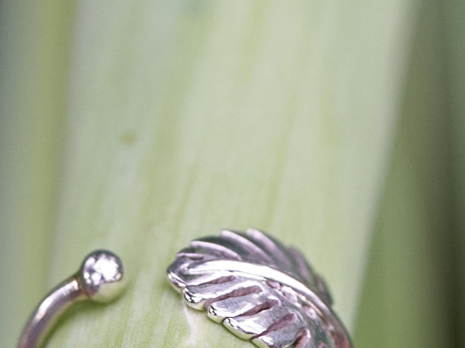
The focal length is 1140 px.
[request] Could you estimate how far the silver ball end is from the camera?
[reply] Around 0.064 m
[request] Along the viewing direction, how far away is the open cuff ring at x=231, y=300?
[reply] Around 0.065 m
